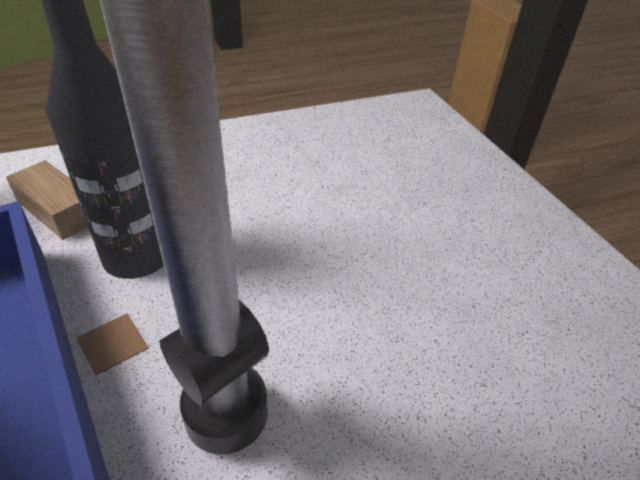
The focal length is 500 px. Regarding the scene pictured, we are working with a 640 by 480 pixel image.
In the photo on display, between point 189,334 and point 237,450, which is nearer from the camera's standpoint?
point 189,334

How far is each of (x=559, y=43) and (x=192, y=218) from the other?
4.517 feet

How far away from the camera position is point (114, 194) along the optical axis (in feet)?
1.529

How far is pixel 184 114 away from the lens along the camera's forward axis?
8.50 inches

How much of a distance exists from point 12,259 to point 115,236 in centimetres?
13.4

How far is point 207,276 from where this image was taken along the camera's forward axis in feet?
0.934

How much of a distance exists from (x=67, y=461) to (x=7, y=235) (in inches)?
9.84

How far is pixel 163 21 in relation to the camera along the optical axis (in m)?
0.189

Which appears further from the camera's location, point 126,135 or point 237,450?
point 126,135

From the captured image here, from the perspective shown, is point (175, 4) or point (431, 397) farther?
point (431, 397)

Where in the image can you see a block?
(49,198)

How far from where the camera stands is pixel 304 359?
0.475 metres

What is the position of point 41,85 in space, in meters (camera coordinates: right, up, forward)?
(-1.469, 0.815, 2.653)

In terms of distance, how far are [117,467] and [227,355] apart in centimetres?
15.0

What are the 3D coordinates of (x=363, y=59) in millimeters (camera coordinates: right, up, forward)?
(264, 1095, 3052)

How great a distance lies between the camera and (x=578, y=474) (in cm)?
40.5

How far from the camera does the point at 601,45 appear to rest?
3.363 m

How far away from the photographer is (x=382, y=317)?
1.691 feet
